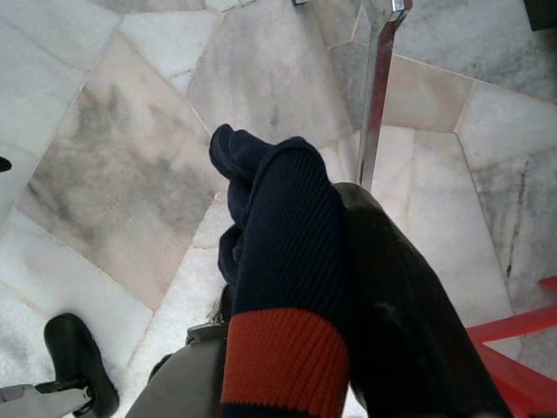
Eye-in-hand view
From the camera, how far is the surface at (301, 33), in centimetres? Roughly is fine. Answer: ~67 centimetres
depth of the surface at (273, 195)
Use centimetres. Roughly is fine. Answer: ~7 centimetres
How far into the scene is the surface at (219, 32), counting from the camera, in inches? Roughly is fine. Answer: ~26 inches
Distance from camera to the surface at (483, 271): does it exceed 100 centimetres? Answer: No
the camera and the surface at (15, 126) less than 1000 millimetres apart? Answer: Yes
